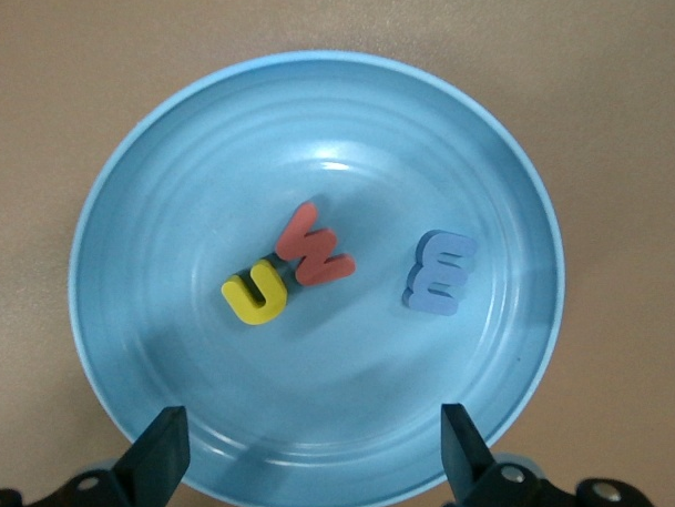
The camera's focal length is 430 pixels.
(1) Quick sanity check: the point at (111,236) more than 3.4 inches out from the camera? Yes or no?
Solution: yes
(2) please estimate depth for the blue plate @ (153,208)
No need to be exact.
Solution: That's 17 centimetres.
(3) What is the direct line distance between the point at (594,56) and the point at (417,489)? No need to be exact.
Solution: My estimate is 20 centimetres.
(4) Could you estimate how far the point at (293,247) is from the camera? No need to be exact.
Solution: Somewhere near 18 centimetres.
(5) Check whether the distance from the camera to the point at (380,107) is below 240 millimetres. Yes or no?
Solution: yes
